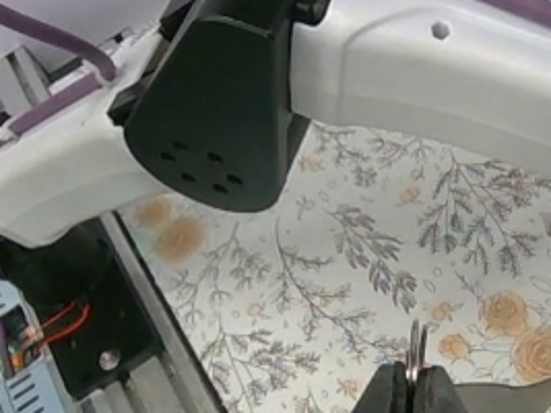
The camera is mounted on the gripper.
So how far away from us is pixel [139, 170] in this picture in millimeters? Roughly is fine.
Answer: Roughly 386 millimeters
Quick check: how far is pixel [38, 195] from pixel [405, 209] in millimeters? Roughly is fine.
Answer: Roughly 242 millimeters
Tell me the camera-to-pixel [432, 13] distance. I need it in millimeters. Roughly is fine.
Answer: Roughly 239 millimeters
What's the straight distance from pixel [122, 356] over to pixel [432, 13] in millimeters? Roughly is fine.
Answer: Roughly 393 millimeters
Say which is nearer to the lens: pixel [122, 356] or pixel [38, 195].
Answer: Pixel [38, 195]
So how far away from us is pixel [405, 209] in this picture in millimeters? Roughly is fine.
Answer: Roughly 566 millimeters
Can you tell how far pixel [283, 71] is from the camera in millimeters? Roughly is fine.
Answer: Roughly 252 millimeters
